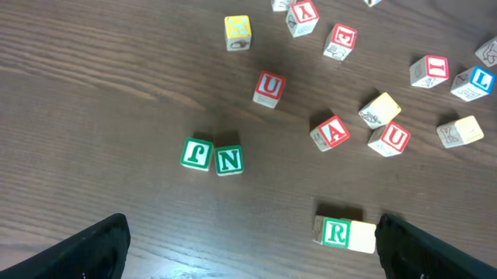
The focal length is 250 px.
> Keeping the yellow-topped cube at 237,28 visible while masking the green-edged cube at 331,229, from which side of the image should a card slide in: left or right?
right
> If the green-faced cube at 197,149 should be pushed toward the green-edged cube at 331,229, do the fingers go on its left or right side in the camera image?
left
